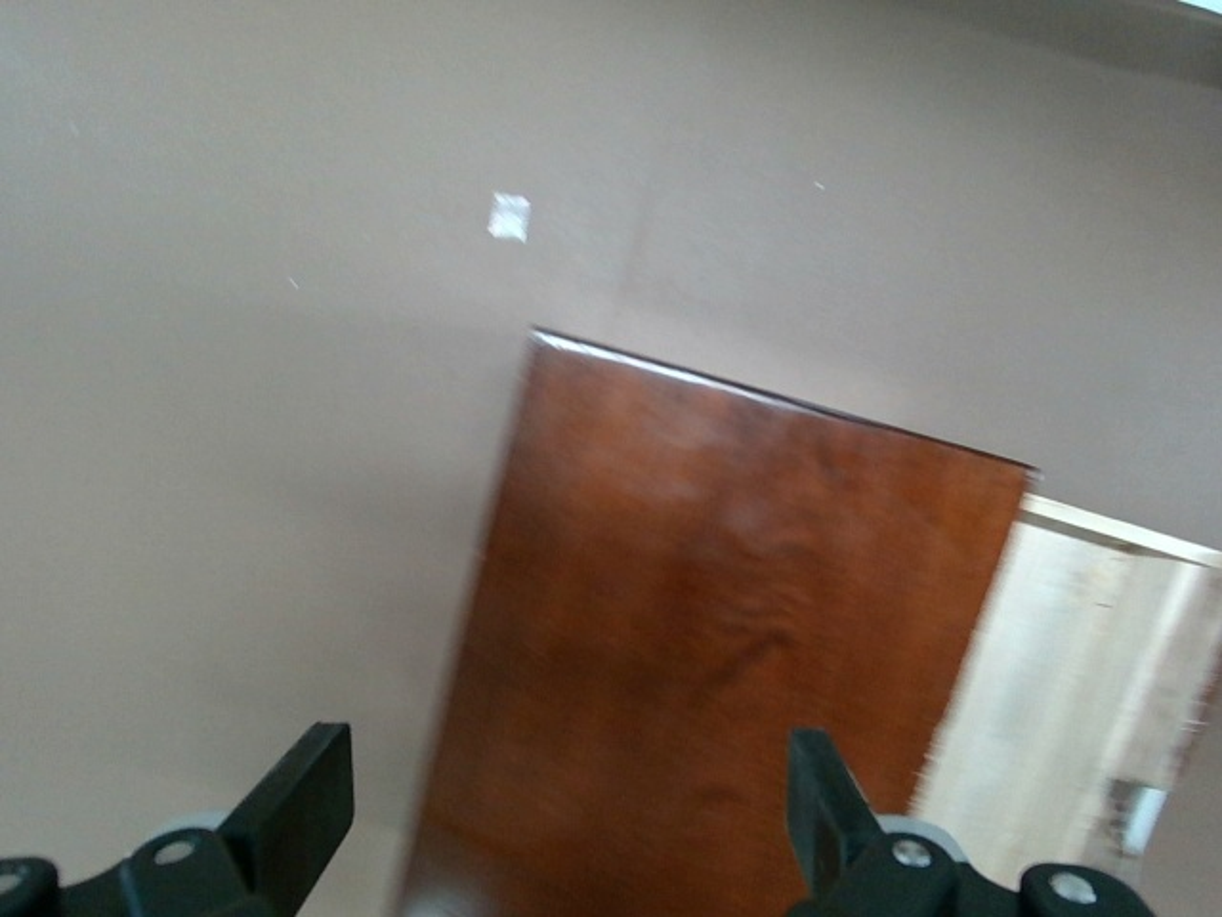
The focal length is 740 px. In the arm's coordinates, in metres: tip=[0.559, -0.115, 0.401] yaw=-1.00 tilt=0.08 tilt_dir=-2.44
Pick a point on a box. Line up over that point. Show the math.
Box: at (724, 631)
Going straight down, the gripper lands at: (591, 526)
Gap right in the image ≈ 0.065 m
Gap up in the image ≈ -0.056 m
Image right, in the arm's axes = (cos(yaw), sin(yaw)) = (cos(-1.00), sin(-1.00)) = (0.540, -0.841)
Image up, in the arm's axes = (-sin(yaw), cos(yaw)) = (0.841, 0.540)
Move = gap right × image right + gap up × image up = 0.065 × (0.540, -0.841) + (-0.056) × (0.841, 0.540) = (-0.012, -0.085) m
Target = tip + move = (0.559, -0.115) + (-0.012, -0.085) = (0.547, -0.200) m
Distance to move = √((-0.012)² + (-0.085)²) = 0.086 m
Lined up before moving (within 0.02 m)? 0.086 ≥ 0.02, so no
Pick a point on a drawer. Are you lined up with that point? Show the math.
Drawer: at (1068, 688)
Going straight down, the gripper lands at: (591, 526)
Gap right in the image ≈ 0.305 m
Gap up in the image ≈ -0.141 m
Image right, in the arm's axes = (cos(yaw), sin(yaw)) = (cos(-1.00), sin(-1.00)) = (0.540, -0.841)
Image up, in the arm's axes = (-sin(yaw), cos(yaw)) = (0.841, 0.540)
Move = gap right × image right + gap up × image up = 0.305 × (0.540, -0.841) + (-0.141) × (0.841, 0.540) = (0.046, -0.333) m
Target = tip + move = (0.559, -0.115) + (0.046, -0.333) = (0.605, -0.448) m
Distance to move = √(0.046² + (-0.333)²) = 0.336 m
Lined up (within 0.02 m)? 0.336 ≥ 0.02, so no
